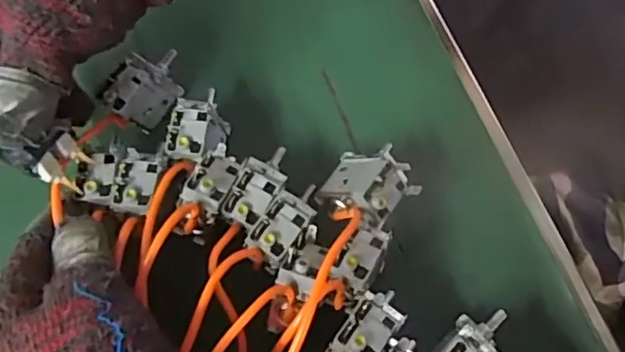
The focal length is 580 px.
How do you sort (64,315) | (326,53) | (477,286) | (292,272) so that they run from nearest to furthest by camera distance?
(64,315) → (292,272) → (477,286) → (326,53)

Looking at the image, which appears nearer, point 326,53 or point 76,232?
point 76,232

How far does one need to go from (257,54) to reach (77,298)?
0.208 metres

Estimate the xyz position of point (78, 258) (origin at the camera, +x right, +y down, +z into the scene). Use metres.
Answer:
(-0.122, 0.043, 0.317)

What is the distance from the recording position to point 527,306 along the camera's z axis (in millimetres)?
350

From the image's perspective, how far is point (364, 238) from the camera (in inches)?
12.87

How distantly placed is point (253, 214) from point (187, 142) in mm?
60

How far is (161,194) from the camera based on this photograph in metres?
0.346

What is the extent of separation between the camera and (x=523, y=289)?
1.168 ft

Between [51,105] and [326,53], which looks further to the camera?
[326,53]

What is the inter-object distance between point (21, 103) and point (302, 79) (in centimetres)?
18.1

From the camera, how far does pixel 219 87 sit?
16.11 inches

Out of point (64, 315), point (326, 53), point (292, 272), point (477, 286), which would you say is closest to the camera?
point (64, 315)

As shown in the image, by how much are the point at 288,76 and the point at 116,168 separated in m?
0.135

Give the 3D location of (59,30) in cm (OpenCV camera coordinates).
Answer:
(-12.6, -7.3, 29.8)

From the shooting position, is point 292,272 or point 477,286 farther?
point 477,286

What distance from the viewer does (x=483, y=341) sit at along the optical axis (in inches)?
12.01

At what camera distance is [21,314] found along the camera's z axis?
11.18 inches

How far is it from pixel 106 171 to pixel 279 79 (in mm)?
134

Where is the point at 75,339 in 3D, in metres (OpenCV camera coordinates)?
(-0.104, 0.071, 0.268)

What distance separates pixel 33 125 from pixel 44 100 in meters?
0.014

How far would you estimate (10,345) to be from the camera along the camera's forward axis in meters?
0.275

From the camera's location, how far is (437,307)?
0.346 meters
